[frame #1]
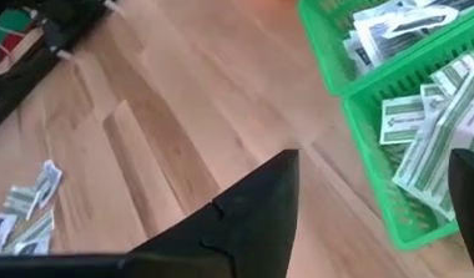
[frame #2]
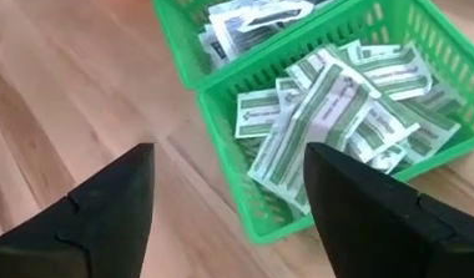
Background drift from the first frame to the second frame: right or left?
left
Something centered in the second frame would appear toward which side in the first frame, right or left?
right
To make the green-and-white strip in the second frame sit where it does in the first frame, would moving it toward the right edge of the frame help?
yes
